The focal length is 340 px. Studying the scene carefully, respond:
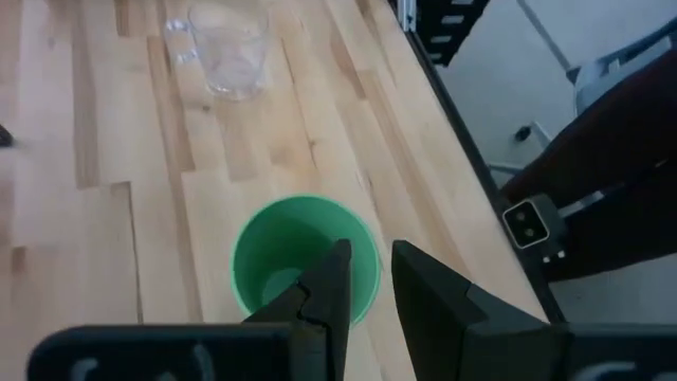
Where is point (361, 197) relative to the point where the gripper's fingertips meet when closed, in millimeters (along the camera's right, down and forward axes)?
(11, -17, 250)

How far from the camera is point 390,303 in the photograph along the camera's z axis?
320mm

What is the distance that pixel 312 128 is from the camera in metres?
0.386

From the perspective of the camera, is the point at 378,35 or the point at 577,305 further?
the point at 577,305

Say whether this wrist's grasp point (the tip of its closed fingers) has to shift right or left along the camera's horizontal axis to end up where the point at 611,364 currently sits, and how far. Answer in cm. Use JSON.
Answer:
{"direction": "right", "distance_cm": 1.9}

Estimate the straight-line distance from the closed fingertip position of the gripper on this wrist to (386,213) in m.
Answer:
0.250

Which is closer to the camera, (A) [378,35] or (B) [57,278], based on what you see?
(B) [57,278]

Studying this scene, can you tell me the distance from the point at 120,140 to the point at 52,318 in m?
0.169

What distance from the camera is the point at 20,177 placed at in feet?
1.009

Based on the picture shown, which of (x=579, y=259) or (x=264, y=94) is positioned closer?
(x=264, y=94)

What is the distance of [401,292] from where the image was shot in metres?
0.091

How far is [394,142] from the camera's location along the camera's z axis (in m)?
0.398

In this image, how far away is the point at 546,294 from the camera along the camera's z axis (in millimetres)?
345

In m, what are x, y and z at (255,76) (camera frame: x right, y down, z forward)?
(-0.098, -0.135, 0.389)

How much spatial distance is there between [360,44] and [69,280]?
41.1 centimetres

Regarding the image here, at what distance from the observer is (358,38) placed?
0.464 metres

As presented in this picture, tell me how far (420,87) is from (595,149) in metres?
0.507

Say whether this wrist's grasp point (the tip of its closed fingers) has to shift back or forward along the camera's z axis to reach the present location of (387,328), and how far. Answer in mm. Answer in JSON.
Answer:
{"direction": "forward", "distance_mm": 202}

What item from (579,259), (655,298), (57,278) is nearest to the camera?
(57,278)

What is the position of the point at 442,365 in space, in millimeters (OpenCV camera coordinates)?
(20, 33, 66)

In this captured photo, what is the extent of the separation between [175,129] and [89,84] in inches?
4.29

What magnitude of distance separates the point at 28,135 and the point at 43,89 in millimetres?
59

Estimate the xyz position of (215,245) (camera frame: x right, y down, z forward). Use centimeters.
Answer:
(-11.6, 4.6, 31.5)

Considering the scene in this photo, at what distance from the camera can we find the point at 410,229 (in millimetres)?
354

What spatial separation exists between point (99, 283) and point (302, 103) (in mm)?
265

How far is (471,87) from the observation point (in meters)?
1.398

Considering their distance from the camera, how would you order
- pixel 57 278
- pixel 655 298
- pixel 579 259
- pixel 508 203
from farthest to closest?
1. pixel 655 298
2. pixel 579 259
3. pixel 508 203
4. pixel 57 278
